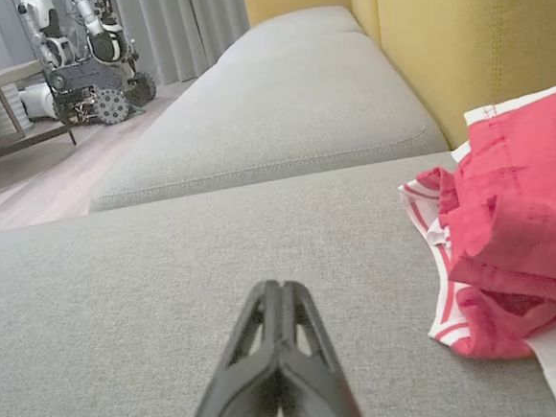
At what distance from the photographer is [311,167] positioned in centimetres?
67.4

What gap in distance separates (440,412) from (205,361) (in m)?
0.128

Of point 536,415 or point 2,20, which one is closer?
point 536,415

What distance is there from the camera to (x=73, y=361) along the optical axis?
0.288m

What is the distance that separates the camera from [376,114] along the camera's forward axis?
2.406 ft

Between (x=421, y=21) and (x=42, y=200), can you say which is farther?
(x=42, y=200)

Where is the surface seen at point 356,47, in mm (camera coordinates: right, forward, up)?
(204, 1285, 416)

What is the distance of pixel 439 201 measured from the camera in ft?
1.006

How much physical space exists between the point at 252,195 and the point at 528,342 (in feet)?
0.987

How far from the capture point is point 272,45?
1.611 meters

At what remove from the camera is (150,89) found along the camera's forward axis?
127.93 inches

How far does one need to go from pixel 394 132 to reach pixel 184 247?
0.406m

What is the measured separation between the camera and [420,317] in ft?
0.839

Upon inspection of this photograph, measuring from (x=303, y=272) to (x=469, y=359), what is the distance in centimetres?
12.2

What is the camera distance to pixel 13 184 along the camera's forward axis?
217.8cm

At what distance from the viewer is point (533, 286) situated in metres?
0.200

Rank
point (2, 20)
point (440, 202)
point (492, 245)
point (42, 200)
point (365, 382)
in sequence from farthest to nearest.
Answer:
point (2, 20) > point (42, 200) > point (440, 202) > point (365, 382) > point (492, 245)

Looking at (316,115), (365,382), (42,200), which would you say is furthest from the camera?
(42,200)

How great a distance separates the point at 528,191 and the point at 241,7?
3630 mm

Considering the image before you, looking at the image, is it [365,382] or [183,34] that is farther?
[183,34]

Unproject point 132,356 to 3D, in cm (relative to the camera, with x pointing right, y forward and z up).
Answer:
(-8.8, 28.0, -9.0)

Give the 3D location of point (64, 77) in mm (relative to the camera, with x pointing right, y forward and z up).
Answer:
(-1324, 3028, 810)

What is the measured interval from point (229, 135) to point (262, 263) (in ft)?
1.471
